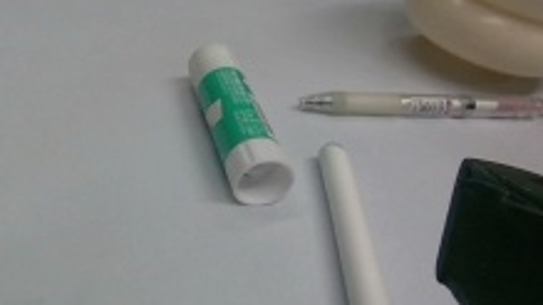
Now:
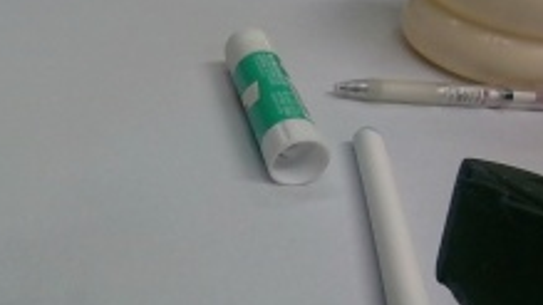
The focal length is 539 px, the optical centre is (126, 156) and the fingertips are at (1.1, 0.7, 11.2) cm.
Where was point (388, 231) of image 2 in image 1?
[353, 252]
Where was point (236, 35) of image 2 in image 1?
[200, 51]
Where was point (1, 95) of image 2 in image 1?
out of view
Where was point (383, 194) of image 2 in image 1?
[348, 213]
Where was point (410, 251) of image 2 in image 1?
[376, 272]
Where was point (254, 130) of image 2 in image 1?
[218, 149]
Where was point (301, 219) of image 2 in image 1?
[266, 240]
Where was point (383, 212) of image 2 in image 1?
[348, 231]
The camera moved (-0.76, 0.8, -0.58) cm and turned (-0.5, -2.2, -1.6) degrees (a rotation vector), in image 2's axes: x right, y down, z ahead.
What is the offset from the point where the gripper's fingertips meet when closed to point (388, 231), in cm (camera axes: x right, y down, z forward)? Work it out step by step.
Match in image 1: (353, 252)
Lens distortion: small
Corrected for the turn = (353, 252) rotated by (0.5, 2.2, 1.6) degrees = (375, 255)
Disparity in y = 255 − 231 = 24 px
Pixels from centre = 255 − 156 = 99 px
Depth = (focal length × move down − pixels from centre × move ahead) ÷ disparity = (539 × 0.8 − 99 × (-0.58)) ÷ 24 = (431.2 − (-57.42)) ÷ 24 = 488.62 ÷ 24 = 20.4 cm
Right of the camera = (x − centre x) × depth ÷ focal length = (388 − 126) × 20.4 ÷ 539 = 9.9 cm
Down from the camera = (y − centre y) × depth ÷ focal length = (231 − 156) × 20.4 ÷ 539 = 2.8 cm
From the fingertips = (right, down, depth) − fingertips = (9.9, 2.8, 20.4) − (1.1, 0.7, 11.2) = (8.8, 2.1, 9.2) cm
Would the fingertips close on that exact spot? no
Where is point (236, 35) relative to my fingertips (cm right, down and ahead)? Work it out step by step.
Match in image 1: (200, 51)
Lens distortion: small
Corrected for the turn = (200, 51) rotated by (0.5, 2.2, 1.6) degrees = (224, 48)
Disparity in y = 48 − 35 = 13 px
Pixels from centre = 48 − 156 = -108 px
Depth = (focal length × move down − pixels from centre × move ahead) ÷ disparity = (539 × 0.8 − (-108) × (-0.58)) ÷ 13 = (431.2 − 62.64) ÷ 13 = 368.56 ÷ 13 = 28.4 cm
Right of the camera = (x − centre x) × depth ÷ focal length = (236 − 126) × 28.4 ÷ 539 = 5.8 cm
Down from the camera = (y − centre y) × depth ÷ focal length = (35 − 156) × 28.4 ÷ 539 = -6.4 cm
From the fingertips = (right, down, depth) − fingertips = (5.8, -6.4, 28.4) − (1.1, 0.7, 11.2) = (4.7, -7.1, 17.2) cm
Would the fingertips close on that exact spot? no
